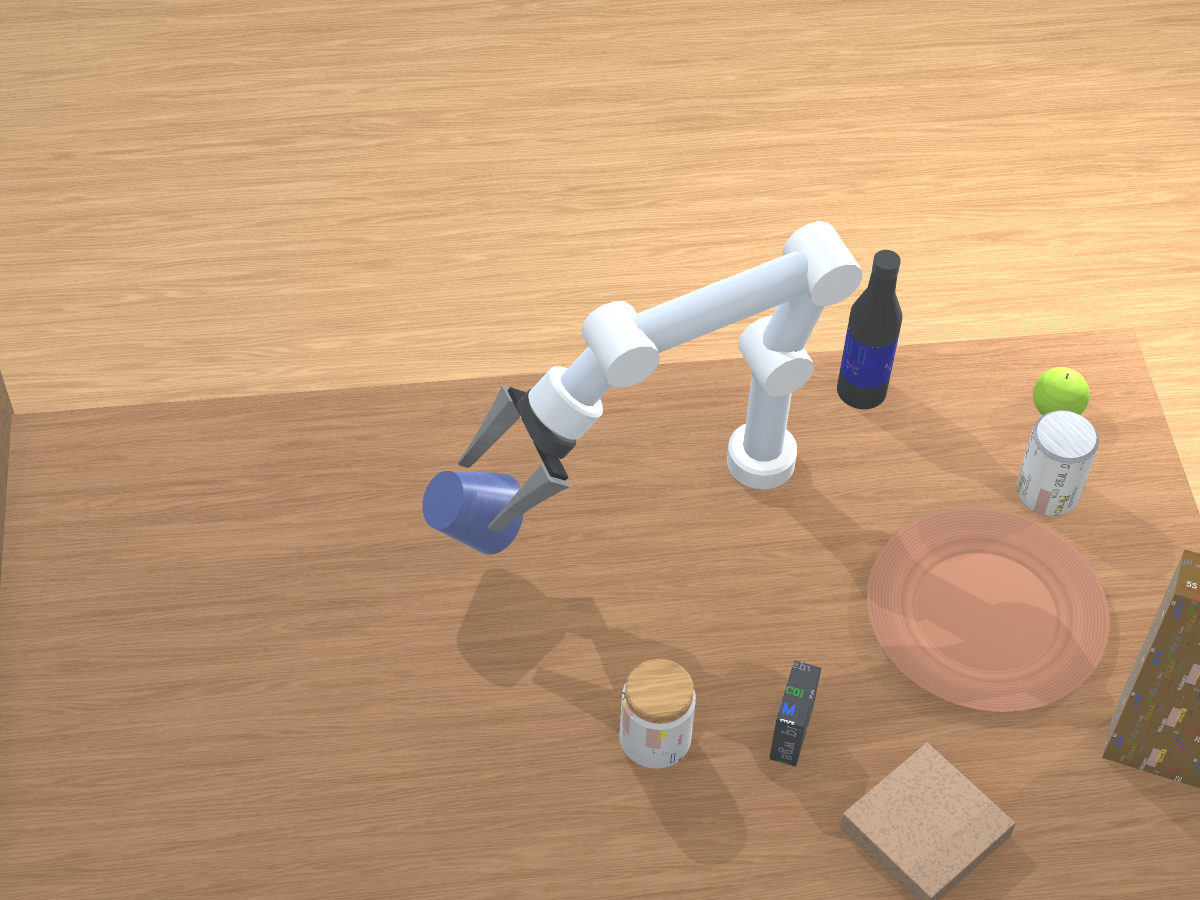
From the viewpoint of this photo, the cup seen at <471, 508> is 7 feet away.
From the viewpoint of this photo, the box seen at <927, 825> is 7 feet away.
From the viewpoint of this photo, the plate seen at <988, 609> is 8 feet away.
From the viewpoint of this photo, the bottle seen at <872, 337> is 8 feet away.
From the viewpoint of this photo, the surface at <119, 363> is 11 feet away.
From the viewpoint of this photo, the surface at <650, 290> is 11 feet away.
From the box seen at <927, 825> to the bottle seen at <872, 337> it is 2 feet.
